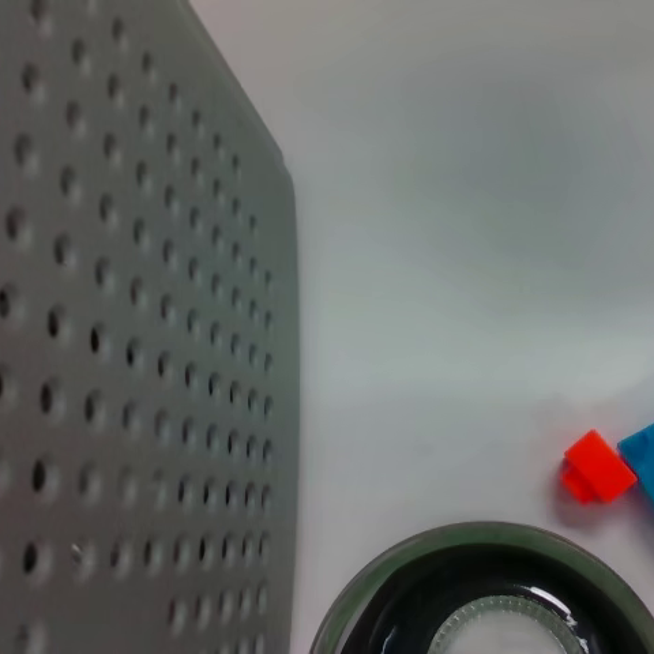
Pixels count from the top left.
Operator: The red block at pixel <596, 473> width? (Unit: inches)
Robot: 0.6 in
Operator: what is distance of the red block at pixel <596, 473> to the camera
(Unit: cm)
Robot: 19.9 cm
